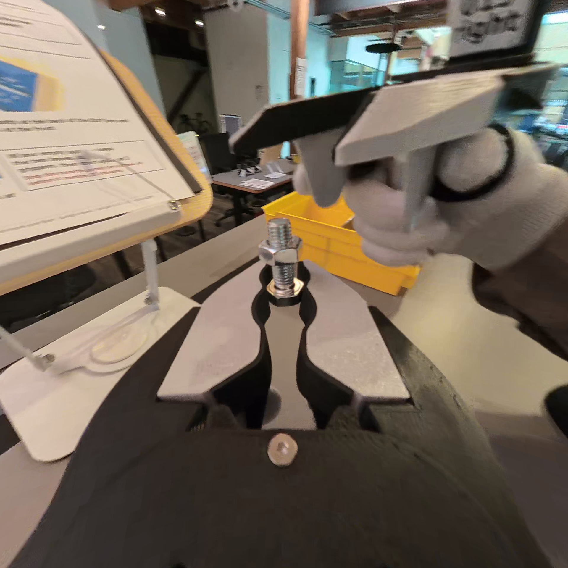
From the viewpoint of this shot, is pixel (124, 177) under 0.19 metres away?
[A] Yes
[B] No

[B] No

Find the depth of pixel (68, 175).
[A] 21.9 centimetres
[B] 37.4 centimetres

[A] 21.9 centimetres

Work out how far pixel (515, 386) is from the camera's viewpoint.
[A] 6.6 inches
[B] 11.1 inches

[B] 11.1 inches

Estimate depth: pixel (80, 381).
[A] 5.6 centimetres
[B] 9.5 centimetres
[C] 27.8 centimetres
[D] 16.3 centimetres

[C] 27.8 centimetres

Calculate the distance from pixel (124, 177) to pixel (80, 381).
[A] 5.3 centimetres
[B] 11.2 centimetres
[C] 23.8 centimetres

[C] 23.8 centimetres

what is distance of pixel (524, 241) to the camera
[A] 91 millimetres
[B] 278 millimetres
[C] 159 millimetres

[C] 159 millimetres

